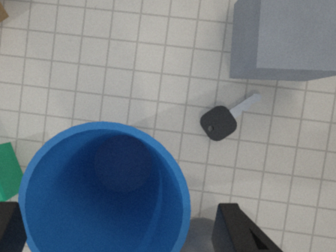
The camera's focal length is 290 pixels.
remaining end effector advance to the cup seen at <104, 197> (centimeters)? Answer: About 7.5 centimeters
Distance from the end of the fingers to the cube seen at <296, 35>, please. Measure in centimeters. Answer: About 13.6 centimeters
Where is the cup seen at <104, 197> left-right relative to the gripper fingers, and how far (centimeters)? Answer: Left 1.3 centimeters
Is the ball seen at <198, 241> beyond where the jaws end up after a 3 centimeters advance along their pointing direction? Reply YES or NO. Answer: YES
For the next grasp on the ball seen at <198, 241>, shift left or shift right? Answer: Right
